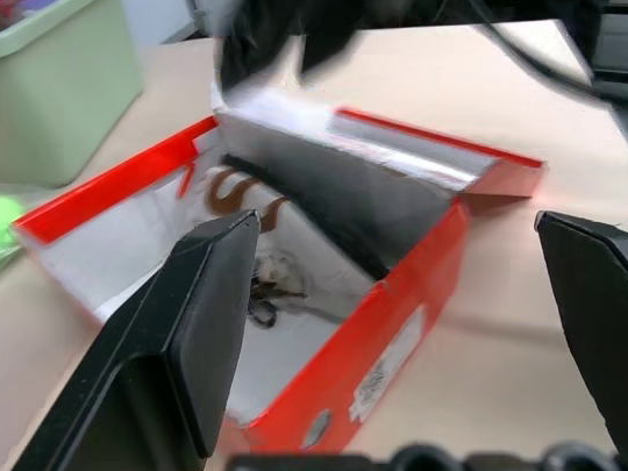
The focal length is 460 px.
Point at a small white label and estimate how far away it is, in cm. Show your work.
Pixel: (370, 390)
Opposite edges: (350, 418), (423, 313)
Size in pixels = √((423 − 350)² + (418 − 313)²) = 128 px
Physical size ≈ 6.3 cm
Distance = focal length × physical size / size in pixels = 460 × 6.3 / 128 = 22.6 cm
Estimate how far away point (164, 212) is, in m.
0.314
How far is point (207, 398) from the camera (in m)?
0.068
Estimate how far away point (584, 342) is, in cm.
8.1
